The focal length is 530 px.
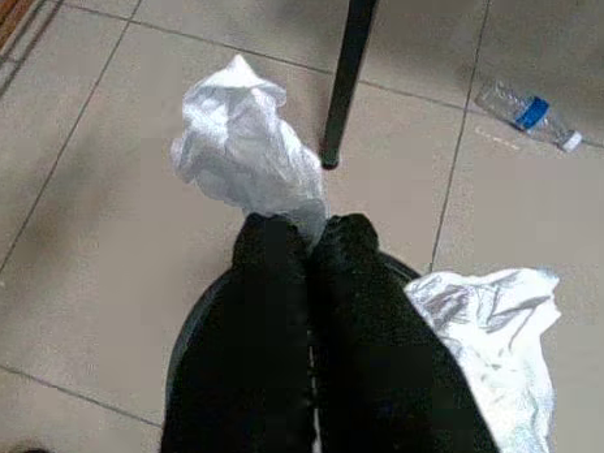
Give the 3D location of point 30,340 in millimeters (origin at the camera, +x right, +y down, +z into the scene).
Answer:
(-343, 144, 652)

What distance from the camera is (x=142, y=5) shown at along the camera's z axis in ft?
2.62

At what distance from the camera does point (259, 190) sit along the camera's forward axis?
0.09 meters

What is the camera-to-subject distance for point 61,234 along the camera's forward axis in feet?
2.27

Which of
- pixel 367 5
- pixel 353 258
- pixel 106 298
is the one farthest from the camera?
pixel 106 298

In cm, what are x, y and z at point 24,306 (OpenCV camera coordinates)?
(-35.9, 10.3, 66.4)

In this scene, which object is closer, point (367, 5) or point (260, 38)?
point (367, 5)

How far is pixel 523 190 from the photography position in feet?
2.41

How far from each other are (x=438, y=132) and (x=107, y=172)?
1.542 feet

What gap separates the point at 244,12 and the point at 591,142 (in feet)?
1.78

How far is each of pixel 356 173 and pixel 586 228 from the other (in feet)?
1.02

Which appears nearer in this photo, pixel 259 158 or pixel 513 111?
pixel 259 158

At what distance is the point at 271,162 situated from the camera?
8.6 centimetres

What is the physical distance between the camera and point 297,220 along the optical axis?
0.289 feet

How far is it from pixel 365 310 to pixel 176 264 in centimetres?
64.6

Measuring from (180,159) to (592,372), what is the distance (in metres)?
0.71

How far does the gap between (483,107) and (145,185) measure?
1.619 feet

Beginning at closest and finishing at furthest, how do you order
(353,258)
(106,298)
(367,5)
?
(353,258), (367,5), (106,298)

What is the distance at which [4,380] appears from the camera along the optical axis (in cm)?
63.7

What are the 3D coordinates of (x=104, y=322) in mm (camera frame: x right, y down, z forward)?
(-251, 121, 662)

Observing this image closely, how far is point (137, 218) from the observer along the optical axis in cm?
70.5

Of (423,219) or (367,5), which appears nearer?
(367,5)

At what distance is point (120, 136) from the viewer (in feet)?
2.43
